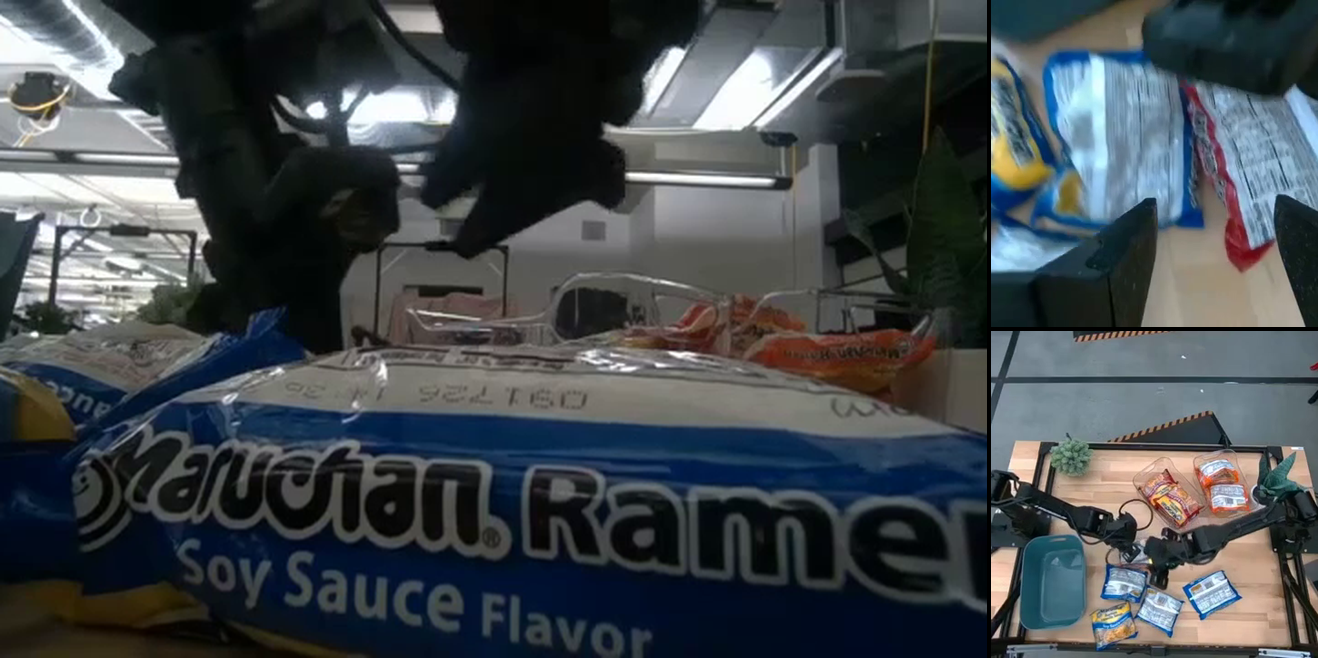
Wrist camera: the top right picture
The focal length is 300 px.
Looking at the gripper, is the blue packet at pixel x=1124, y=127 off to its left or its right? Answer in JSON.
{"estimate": "left"}

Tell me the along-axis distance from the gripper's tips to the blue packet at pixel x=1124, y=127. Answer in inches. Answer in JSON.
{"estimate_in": 3.6}

